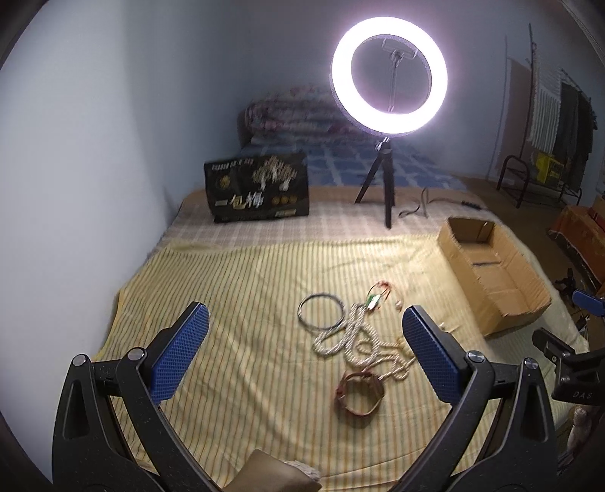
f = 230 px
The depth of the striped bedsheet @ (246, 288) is 372 millimetres.
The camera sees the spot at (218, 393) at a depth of 230 millimetres.
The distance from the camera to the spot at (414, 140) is 1623 millimetres.
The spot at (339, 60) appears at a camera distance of 339 millimetres.
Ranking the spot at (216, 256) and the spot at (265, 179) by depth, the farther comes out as the spot at (265, 179).
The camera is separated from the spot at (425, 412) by 198 millimetres.
